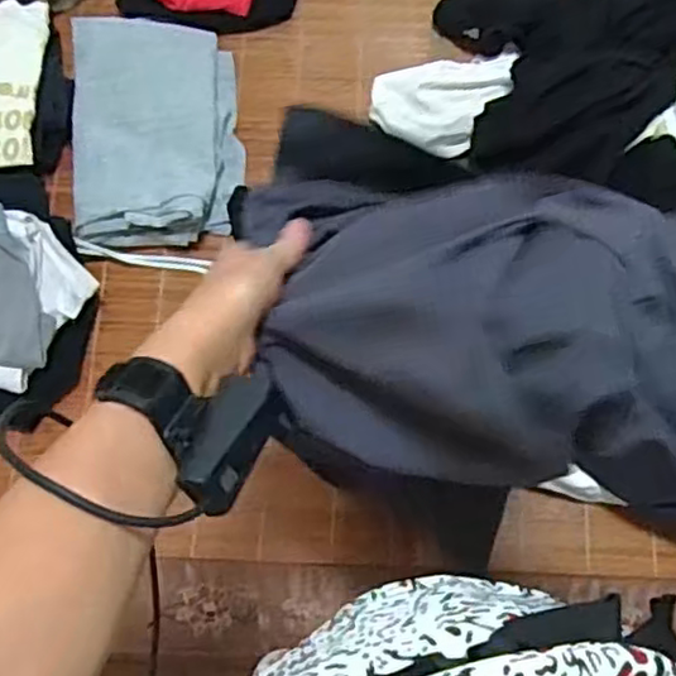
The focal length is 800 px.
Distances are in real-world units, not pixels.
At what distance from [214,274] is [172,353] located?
2.67 inches

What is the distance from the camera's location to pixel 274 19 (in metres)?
1.00

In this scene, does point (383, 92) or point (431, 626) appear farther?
point (383, 92)

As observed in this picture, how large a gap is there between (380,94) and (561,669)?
2.525ft

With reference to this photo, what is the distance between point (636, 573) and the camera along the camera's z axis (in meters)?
0.83

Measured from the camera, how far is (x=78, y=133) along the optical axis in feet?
3.14

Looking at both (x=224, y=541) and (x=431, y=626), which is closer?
(x=431, y=626)

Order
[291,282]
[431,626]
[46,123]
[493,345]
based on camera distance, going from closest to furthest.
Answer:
[493,345] → [431,626] → [291,282] → [46,123]

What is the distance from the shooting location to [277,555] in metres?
0.85

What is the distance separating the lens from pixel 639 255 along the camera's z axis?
1.048 feet

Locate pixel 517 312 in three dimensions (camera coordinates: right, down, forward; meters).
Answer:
(0.077, -0.011, 0.339)

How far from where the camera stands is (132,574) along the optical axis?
14.77 inches

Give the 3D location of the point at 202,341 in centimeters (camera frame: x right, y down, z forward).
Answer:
(-7.6, 0.2, 46.0)

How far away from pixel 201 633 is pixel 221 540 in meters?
0.09

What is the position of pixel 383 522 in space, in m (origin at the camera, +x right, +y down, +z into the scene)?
(0.048, 0.193, 0.842)

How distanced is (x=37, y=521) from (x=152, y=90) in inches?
28.33

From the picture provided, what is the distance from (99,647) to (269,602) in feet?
1.70

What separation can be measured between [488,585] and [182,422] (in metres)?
0.19

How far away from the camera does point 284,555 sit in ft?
2.79

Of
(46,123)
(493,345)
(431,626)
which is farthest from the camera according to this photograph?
(46,123)

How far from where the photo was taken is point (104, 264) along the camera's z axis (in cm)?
94.2

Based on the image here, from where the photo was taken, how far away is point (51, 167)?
3.123ft
